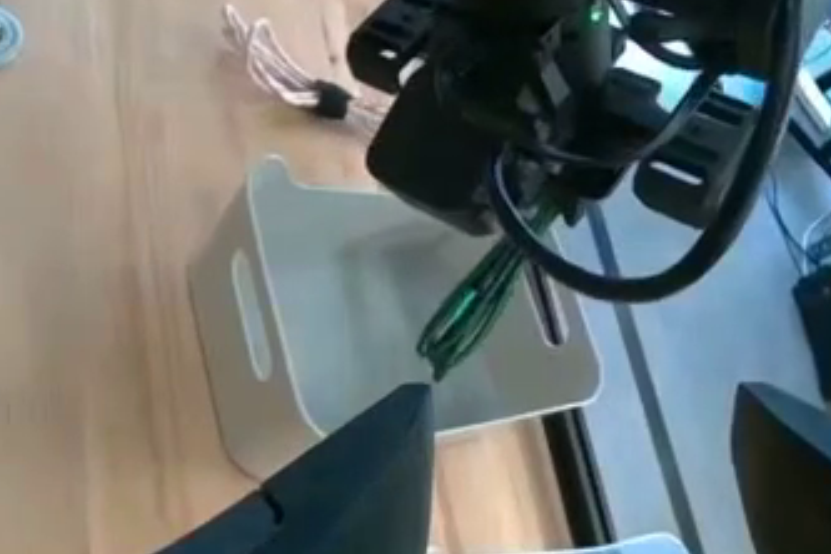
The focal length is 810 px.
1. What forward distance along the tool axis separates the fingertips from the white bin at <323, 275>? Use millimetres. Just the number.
328
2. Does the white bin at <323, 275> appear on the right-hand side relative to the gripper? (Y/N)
N
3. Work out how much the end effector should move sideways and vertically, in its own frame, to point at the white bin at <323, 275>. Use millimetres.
left by 121, then down by 103
